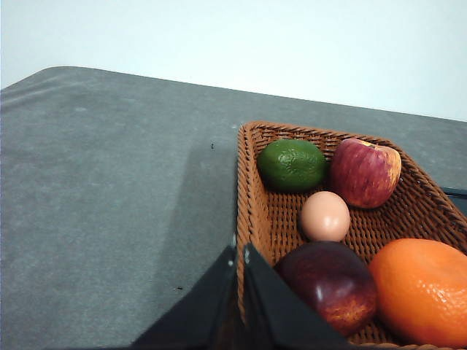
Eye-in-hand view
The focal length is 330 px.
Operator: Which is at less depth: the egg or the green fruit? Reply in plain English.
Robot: Out of the egg and the green fruit, closest to the camera is the egg.
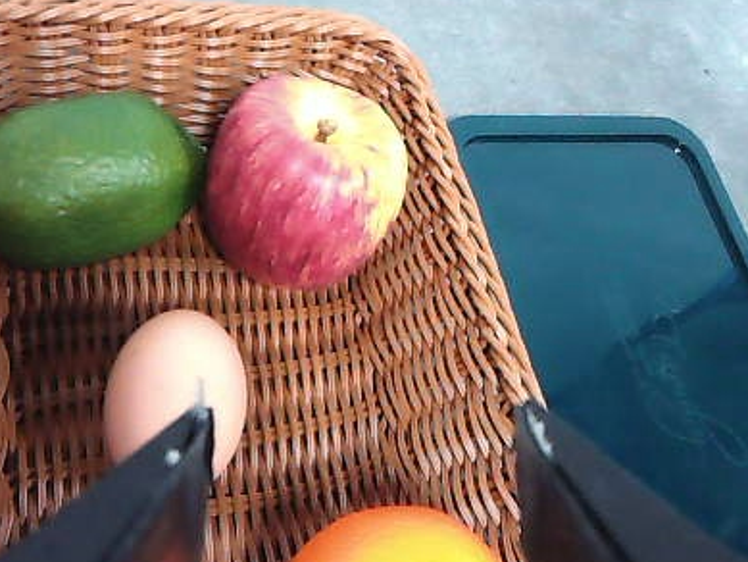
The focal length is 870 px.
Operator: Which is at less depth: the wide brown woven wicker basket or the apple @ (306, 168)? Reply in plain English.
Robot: Out of the wide brown woven wicker basket and the apple @ (306, 168), closest to the camera is the apple.
